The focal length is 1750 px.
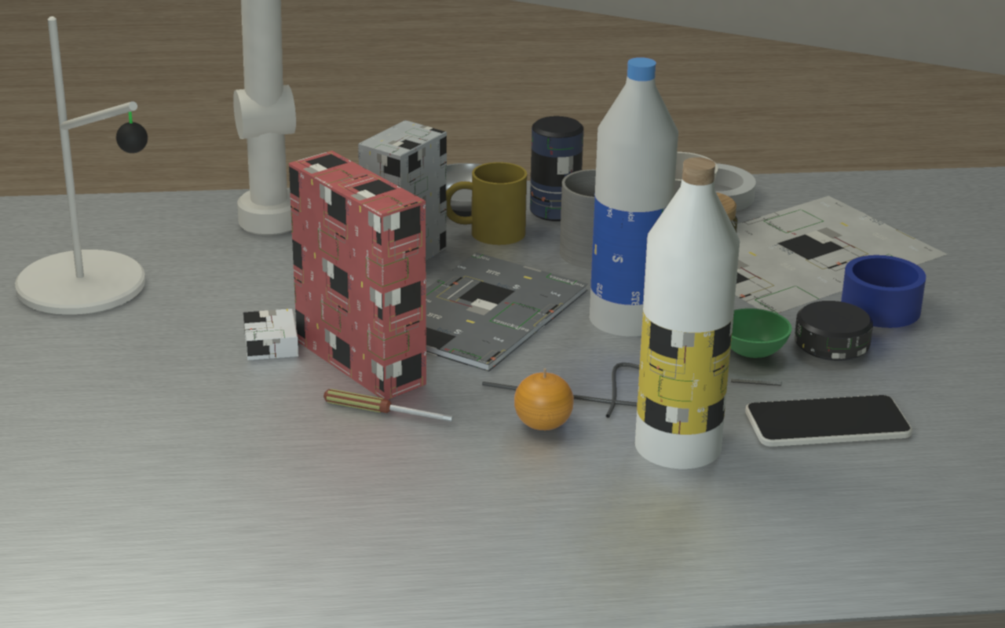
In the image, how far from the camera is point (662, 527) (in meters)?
1.656

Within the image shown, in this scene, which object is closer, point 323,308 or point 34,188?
point 323,308

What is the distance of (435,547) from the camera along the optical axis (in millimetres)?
1622

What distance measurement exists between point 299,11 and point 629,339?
370.3cm

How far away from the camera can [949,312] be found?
6.721ft

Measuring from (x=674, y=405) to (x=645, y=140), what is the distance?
1.050ft

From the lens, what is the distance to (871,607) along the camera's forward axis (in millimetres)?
1552

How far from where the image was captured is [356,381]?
6.178 feet

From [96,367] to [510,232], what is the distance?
1.821ft

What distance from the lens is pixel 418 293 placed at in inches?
71.76

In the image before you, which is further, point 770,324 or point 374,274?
point 770,324

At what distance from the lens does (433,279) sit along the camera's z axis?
210.2 cm

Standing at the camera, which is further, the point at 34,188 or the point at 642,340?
the point at 34,188

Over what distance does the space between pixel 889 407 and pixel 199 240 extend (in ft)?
2.877

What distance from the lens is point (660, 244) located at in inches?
65.00

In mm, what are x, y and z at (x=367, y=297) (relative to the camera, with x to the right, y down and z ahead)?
(-139, -17, 1815)

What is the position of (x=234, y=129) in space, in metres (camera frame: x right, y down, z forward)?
(-0.705, -0.486, 4.608)
